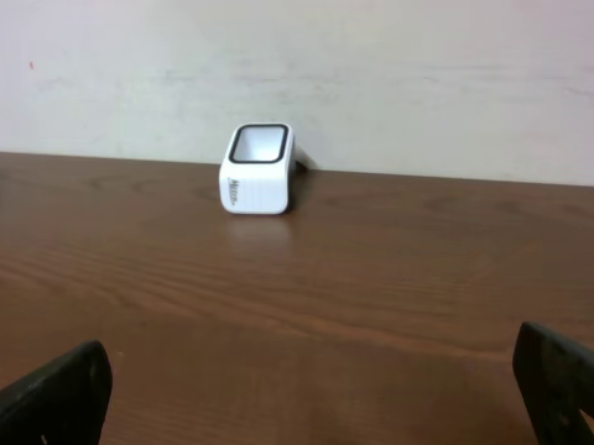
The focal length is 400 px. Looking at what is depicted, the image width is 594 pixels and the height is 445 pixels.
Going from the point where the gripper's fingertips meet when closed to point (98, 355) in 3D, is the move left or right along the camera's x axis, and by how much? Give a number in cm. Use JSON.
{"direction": "left", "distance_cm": 4.7}

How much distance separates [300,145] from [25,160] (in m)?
0.54

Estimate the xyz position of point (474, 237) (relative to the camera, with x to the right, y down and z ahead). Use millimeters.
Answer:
(198, 17, 444)

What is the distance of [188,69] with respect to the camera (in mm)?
612

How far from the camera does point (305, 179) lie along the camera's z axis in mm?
604

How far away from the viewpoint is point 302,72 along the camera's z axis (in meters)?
0.56

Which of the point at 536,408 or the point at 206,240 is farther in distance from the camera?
the point at 206,240

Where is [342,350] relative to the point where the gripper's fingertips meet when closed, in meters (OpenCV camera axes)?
(0.035, 0.067, 0.222)

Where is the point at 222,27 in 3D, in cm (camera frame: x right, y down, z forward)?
(-10.6, -27.7, 56.7)

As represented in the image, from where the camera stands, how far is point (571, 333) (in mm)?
316

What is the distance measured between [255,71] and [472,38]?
0.958 ft

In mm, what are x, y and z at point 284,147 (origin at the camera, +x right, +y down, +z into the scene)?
(-16, -95, 510)

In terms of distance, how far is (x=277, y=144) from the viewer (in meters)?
0.52

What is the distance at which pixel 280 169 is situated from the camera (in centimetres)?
48.3

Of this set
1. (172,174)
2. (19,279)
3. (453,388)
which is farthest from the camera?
(172,174)

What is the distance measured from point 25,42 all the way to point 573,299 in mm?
856

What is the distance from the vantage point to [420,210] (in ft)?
1.64

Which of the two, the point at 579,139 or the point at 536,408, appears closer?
the point at 536,408

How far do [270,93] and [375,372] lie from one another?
17.17 inches

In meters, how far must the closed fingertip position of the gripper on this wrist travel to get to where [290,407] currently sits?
0.20

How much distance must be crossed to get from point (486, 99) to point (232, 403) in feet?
1.54

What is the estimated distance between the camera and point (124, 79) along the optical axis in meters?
0.65

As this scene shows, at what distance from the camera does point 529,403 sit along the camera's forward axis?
8.9cm

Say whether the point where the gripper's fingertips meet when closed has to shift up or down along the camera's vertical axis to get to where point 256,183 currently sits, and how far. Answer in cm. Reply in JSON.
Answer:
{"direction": "up", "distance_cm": 8.2}

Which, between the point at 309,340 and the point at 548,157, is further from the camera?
the point at 548,157

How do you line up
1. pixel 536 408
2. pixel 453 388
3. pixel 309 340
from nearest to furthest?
pixel 536 408 → pixel 453 388 → pixel 309 340

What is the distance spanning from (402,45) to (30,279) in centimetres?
51.6
